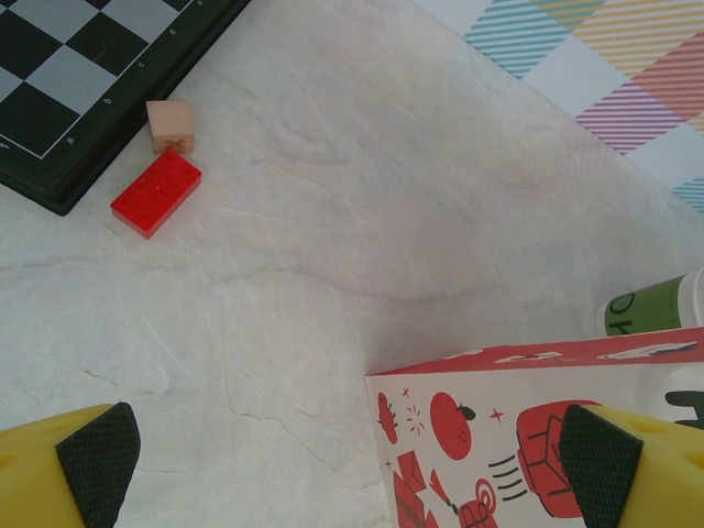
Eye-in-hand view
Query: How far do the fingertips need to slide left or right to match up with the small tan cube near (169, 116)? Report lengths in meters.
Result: 0.133 meters to the left.
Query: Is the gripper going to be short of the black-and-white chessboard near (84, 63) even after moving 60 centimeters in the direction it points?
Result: No.
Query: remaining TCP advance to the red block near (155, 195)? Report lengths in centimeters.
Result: About 23.9 centimeters.
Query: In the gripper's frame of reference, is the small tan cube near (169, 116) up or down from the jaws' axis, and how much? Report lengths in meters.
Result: 0.032 meters up.
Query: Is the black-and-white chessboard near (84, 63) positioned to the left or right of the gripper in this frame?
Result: Left.
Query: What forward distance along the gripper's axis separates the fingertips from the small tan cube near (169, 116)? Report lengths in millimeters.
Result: About 273 millimeters.
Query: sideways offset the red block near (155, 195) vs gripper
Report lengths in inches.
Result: 5.5 inches to the left.
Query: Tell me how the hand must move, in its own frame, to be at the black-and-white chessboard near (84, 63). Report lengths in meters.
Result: 0.185 meters to the left, then 0.068 meters up, then 0.266 meters forward.
